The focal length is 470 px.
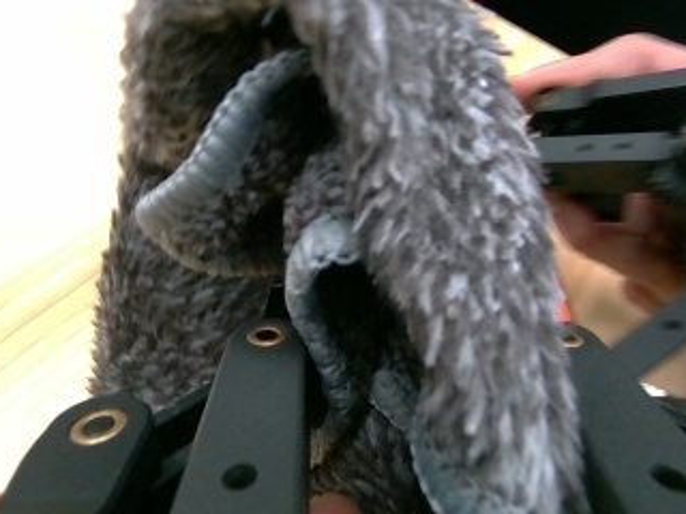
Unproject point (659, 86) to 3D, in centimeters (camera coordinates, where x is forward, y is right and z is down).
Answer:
(13.4, 9.1, -4.9)

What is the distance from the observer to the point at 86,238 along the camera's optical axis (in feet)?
0.66

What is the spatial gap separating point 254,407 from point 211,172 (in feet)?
0.13

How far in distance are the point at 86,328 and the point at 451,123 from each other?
16.8 centimetres

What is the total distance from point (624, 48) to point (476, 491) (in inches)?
6.34

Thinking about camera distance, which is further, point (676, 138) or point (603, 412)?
point (676, 138)

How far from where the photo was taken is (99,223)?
207 mm

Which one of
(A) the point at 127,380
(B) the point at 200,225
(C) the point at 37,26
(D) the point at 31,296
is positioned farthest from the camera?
(C) the point at 37,26

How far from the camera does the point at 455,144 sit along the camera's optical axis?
0.06 metres

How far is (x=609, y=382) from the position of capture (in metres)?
0.07

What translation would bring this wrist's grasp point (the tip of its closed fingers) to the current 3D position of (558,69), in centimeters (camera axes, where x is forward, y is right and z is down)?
(4.8, 6.5, -6.6)

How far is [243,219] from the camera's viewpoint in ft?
0.29

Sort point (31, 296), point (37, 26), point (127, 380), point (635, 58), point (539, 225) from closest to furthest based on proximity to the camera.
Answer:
point (539, 225), point (127, 380), point (635, 58), point (31, 296), point (37, 26)

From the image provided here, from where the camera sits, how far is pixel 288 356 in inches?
2.94

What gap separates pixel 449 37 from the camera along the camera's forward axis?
0.07 m

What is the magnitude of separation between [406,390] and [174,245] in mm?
51

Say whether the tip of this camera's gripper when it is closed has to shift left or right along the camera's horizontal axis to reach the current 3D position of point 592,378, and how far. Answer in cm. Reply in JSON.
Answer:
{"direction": "right", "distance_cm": 2.8}

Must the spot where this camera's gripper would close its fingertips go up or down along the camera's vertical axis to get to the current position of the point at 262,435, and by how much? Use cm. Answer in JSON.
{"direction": "down", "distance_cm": 2.0}

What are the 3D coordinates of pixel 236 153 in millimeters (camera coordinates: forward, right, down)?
(79, -18, -18)

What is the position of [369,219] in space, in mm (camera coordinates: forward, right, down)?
(61, 3, -5)

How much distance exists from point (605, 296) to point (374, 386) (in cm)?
21.4

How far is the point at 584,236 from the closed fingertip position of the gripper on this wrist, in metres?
0.10

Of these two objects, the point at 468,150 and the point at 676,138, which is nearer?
the point at 468,150

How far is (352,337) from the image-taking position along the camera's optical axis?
0.262 feet

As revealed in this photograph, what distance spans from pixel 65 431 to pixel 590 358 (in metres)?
0.08

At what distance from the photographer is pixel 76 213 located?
0.682 feet

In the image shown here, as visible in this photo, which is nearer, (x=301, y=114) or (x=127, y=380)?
(x=301, y=114)
